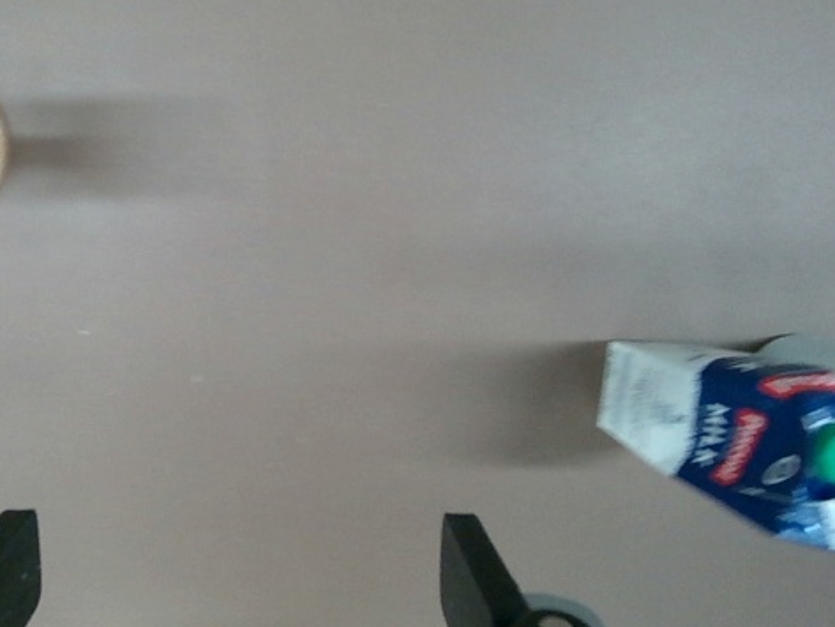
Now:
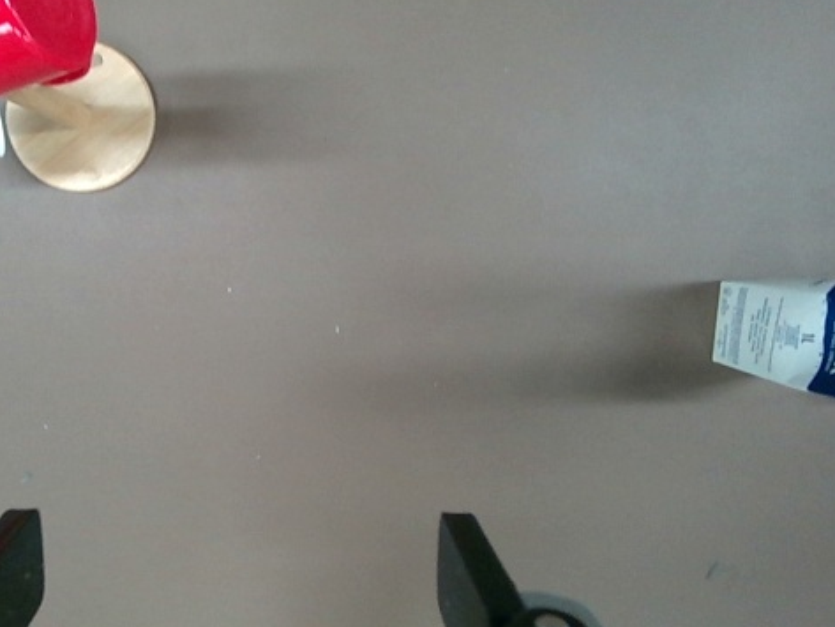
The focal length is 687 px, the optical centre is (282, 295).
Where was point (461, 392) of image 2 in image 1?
[330, 449]
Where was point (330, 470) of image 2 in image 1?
[191, 525]
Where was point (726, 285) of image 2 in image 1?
[614, 347]
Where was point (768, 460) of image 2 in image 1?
[657, 530]
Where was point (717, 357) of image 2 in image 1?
[602, 422]
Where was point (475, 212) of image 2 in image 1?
[348, 259]
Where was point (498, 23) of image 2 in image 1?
[377, 55]
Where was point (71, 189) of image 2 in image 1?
out of view
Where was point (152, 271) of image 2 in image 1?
[3, 309]
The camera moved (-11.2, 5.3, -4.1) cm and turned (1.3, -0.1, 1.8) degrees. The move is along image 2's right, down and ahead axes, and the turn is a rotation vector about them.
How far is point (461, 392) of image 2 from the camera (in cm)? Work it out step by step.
In image 1: (330, 449)
Lens distortion: small
Without the rotation = (330, 449) rotated by (-1.3, 0.1, -1.8) degrees = (337, 464)
Shift in x = 337 - 461 = -124 px
Pixels from centre = 337 - 282 = 55 px
Depth = (focal length * move right - pixels from centre * move ahead) / shift = (687 * (-11.2) - 55 * (-4.1)) / (-124) = (-7694.4 - (-225.5)) / (-124) = -7468.9 / (-124) = 60.2 cm
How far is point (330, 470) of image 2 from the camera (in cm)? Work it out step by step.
In image 1: (191, 525)
Lens distortion: small
Without the rotation = (191, 525) rotated by (-1.3, 0.1, -1.8) degrees = (199, 545)
Shift in x = 199 - 330 = -131 px
Pixels from centre = 199 - 282 = -83 px
Depth = (focal length * move right - pixels from centre * move ahead) / shift = (687 * (-11.2) - (-83) * (-4.1)) / (-131) = (-7694.4 - 340.3) / (-131) = -8034.7 / (-131) = 61.3 cm
